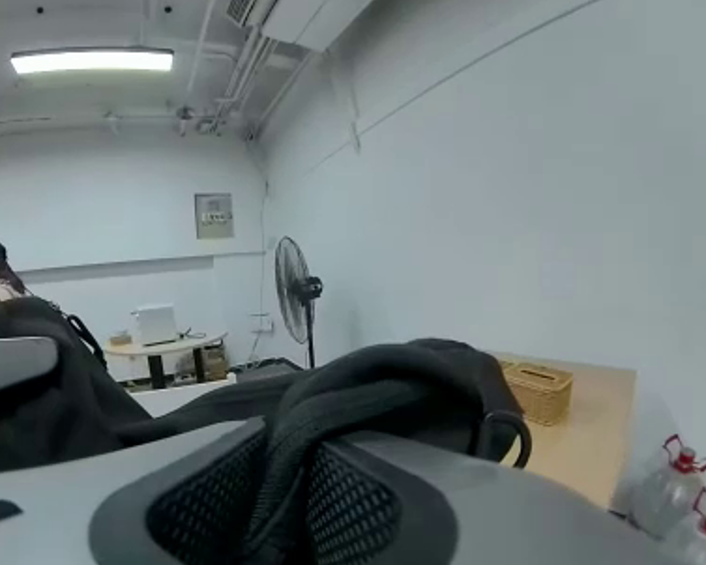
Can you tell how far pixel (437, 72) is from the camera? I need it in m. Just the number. 1.45
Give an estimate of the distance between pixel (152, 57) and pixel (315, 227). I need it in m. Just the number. 1.97
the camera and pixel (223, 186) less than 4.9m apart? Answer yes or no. yes
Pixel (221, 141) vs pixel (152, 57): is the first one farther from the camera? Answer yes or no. yes
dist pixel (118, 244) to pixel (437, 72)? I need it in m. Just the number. 3.38
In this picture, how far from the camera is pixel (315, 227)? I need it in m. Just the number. 2.64
